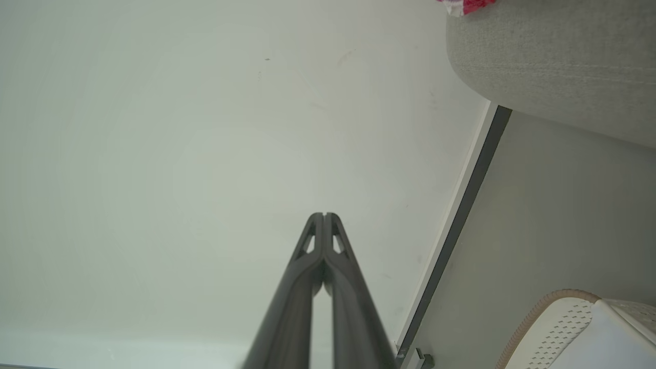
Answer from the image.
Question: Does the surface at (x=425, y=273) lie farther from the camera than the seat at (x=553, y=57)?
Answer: Yep

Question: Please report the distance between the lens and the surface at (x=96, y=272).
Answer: Roughly 77.5 cm

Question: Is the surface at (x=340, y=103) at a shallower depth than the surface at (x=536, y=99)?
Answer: Nope

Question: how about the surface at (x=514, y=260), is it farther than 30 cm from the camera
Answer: Yep

